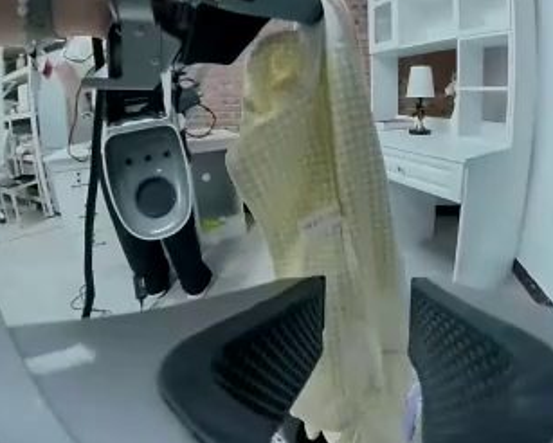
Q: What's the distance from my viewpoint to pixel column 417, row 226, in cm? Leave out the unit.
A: 160.1
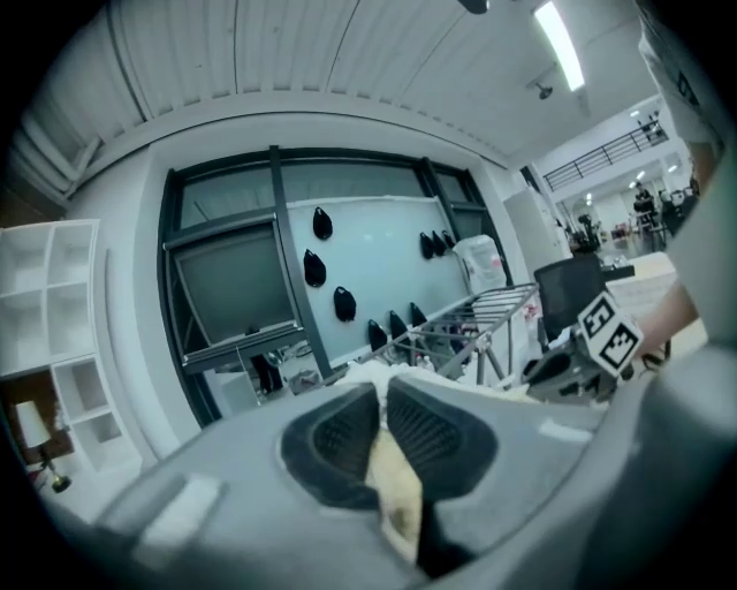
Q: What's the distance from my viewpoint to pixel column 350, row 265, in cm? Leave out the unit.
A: 131.3
